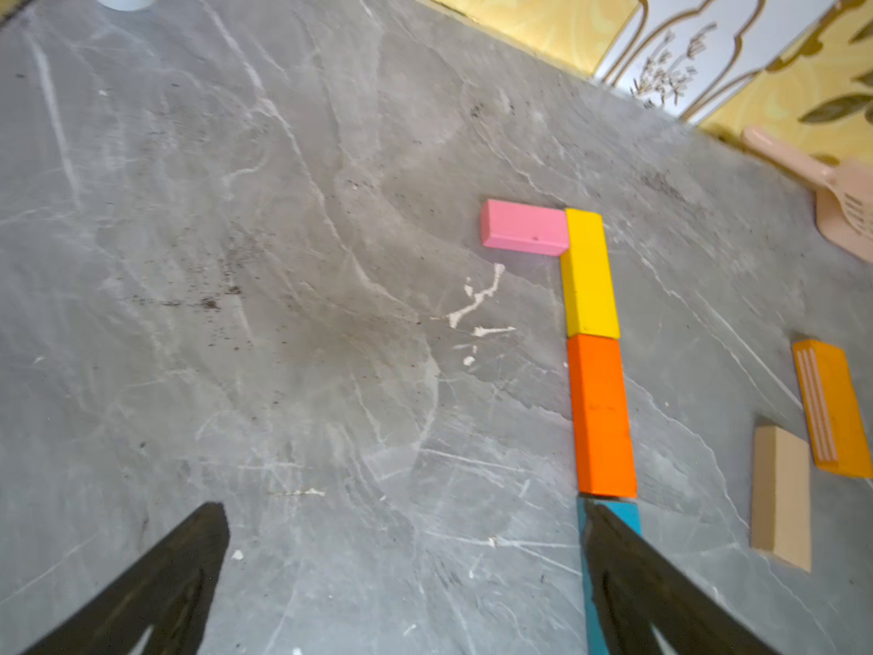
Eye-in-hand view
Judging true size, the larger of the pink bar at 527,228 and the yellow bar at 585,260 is the yellow bar.
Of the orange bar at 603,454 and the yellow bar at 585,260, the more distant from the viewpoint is the yellow bar.
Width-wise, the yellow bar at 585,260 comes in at 0.033 metres.
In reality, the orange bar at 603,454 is 0.033 metres wide.
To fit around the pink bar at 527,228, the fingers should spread 0.032 metres.
